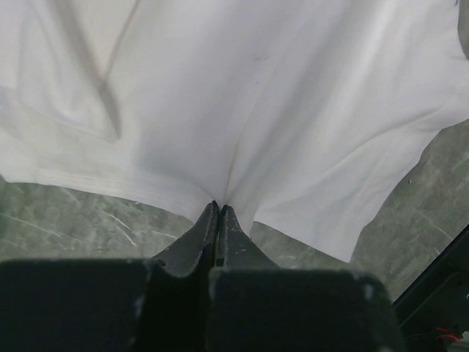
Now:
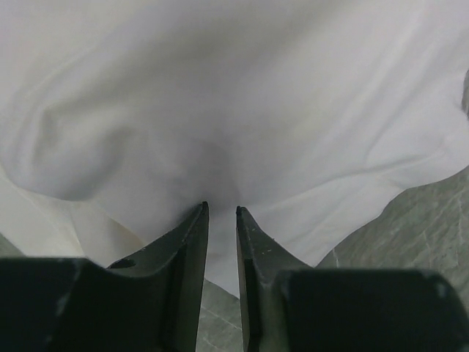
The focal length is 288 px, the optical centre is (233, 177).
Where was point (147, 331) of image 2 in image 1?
on the gripper
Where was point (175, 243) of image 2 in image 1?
on the gripper
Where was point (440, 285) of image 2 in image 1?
on the gripper
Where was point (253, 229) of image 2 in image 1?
on the gripper
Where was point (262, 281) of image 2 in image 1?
on the gripper
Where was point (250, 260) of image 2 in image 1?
on the gripper
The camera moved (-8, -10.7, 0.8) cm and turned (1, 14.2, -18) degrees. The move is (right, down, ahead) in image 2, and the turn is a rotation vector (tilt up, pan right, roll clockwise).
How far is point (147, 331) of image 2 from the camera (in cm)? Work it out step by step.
Match in image 1: it moves with the camera, so can't triangulate
Depth ≈ 5.6 cm
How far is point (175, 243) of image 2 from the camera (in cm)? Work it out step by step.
Match in image 1: it moves with the camera, so can't triangulate
Depth ≈ 9.3 cm
